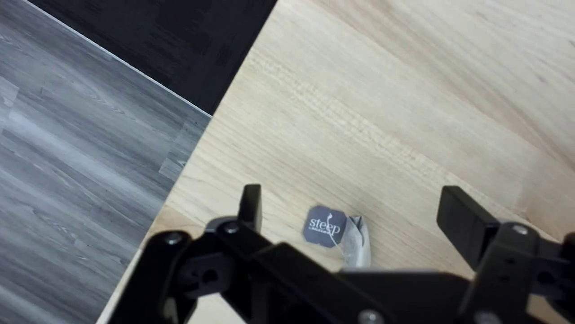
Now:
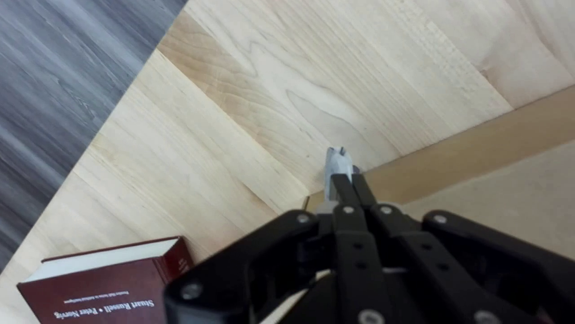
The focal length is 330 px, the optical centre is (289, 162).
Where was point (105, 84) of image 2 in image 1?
[83, 204]
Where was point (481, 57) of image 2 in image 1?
[515, 200]
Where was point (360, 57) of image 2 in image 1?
[376, 221]
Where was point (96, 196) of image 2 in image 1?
out of view
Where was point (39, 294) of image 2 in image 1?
out of view
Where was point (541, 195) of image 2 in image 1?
out of view
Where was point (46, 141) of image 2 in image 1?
[25, 276]
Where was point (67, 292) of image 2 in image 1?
out of view
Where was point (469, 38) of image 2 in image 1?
[496, 182]
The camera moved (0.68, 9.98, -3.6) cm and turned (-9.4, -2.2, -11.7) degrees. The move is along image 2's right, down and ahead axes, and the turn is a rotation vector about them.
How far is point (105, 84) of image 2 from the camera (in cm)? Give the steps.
Same point in image 1: (83, 204)
Lens distortion: small
With the camera's turn undone = (83, 204) rotated by (9.4, 2.2, 11.7) degrees = (101, 109)
Shift in y = 109 − 84 = 25 px
Pixels from centre = 109 − 162 = -53 px
Depth = (focal length × move down − pixels from centre × move ahead) / shift = (330 × 9.98 − (-53) × (-3.6)) / 25 = (3293.4 − 190.8) / 25 = 3102.6 / 25 = 124.1 cm
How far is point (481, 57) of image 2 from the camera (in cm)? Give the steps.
Same point in image 1: (515, 200)
Lens distortion: small
With the camera's turn undone = (515, 200) rotated by (9.4, 2.2, 11.7) degrees = (523, 193)
Shift in y = 193 − 57 = 136 px
Pixels from centre = 193 − 162 = 31 px
Depth = (focal length × move down − pixels from centre × move ahead) / shift = (330 × 9.98 − 31 × (-3.6)) / 136 = (3293.4 − (-111.6)) / 136 = 3405 / 136 = 25.0 cm
